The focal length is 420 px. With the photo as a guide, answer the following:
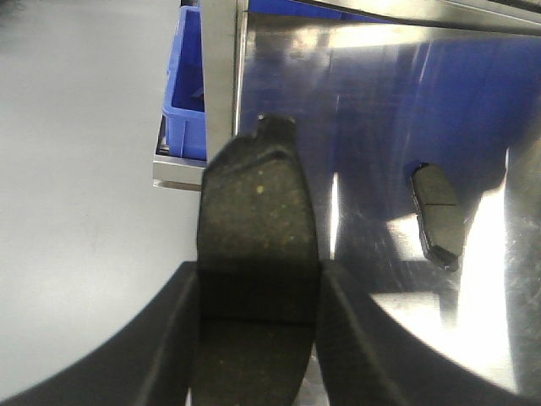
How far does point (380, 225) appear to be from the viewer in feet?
1.255

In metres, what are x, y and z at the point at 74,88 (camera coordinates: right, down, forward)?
(-0.644, -0.328, 1.454)

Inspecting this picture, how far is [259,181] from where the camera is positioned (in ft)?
0.366

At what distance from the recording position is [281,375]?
0.122 meters

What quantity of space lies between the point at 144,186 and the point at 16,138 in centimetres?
45.4

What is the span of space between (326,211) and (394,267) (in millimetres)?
75

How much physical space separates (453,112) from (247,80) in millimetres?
238

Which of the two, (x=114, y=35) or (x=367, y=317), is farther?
(x=114, y=35)

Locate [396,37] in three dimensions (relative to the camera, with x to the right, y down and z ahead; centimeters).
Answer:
(17.7, -19.2, 55.6)

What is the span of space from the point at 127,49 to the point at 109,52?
0.064 metres

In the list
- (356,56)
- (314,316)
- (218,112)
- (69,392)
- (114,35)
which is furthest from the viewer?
(114,35)

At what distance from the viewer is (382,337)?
0.262 feet

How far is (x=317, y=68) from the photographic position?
0.499 m

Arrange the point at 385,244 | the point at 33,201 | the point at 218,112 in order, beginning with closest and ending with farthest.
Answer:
the point at 385,244, the point at 218,112, the point at 33,201

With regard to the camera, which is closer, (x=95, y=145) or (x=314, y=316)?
(x=314, y=316)

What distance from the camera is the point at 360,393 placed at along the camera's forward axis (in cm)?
7.6

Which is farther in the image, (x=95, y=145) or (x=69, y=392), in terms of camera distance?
(x=95, y=145)

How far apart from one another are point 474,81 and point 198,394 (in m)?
0.521

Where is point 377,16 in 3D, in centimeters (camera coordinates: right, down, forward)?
(16.0, -23.0, 58.1)

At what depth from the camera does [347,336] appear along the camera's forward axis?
0.284 feet

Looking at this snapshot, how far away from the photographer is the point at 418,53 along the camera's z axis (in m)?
0.540

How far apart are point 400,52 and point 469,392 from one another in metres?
0.534

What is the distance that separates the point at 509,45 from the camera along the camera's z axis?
0.575m
